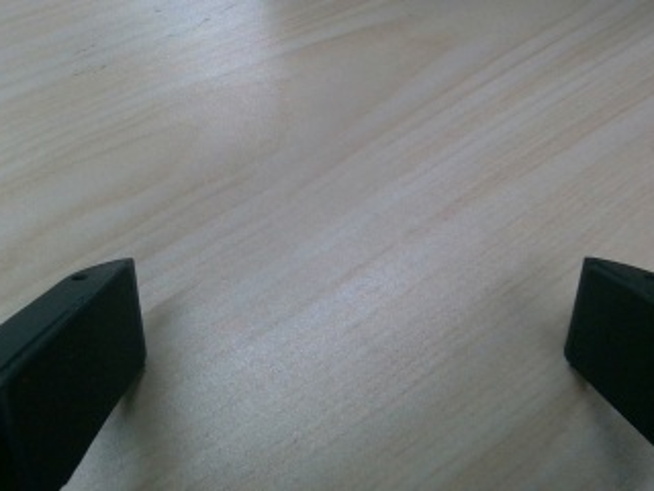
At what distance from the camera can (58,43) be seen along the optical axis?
0.432 feet

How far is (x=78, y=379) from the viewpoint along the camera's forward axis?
0.065 meters

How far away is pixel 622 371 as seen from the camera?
0.071 meters

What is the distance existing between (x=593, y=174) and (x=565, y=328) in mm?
45

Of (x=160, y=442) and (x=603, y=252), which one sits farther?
(x=603, y=252)

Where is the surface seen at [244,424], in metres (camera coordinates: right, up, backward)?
(-0.016, -0.034, -0.085)

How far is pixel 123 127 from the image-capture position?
0.118 meters

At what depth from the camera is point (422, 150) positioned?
0.387 feet

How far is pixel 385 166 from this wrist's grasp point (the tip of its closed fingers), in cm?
3.0

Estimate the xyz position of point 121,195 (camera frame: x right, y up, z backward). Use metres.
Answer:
(-0.051, 0.012, -0.108)

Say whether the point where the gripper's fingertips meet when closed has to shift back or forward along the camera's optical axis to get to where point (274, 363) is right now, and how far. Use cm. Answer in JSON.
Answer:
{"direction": "back", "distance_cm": 2.3}

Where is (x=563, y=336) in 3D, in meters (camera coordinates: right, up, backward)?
(0.050, -0.019, -0.096)

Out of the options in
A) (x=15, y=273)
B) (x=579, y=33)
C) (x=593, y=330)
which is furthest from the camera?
(x=579, y=33)

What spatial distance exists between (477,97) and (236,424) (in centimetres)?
10.6

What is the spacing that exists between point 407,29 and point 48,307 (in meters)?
0.127

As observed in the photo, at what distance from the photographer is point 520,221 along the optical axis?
0.109 m

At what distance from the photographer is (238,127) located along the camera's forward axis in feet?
0.391

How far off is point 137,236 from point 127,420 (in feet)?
0.135

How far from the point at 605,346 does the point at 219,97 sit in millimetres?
108

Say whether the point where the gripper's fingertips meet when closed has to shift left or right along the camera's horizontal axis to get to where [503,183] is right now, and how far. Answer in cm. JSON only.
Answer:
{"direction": "right", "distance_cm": 4.0}

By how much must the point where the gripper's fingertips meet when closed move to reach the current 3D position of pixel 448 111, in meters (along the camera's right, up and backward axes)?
(0.029, 0.045, -0.011)

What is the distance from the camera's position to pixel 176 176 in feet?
0.365

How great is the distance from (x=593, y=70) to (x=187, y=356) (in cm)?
13.8

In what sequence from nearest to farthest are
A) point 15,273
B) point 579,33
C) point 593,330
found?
point 593,330 → point 15,273 → point 579,33

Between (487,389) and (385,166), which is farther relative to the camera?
(385,166)

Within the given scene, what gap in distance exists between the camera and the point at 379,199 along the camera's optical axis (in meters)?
0.110

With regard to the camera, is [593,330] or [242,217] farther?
[242,217]
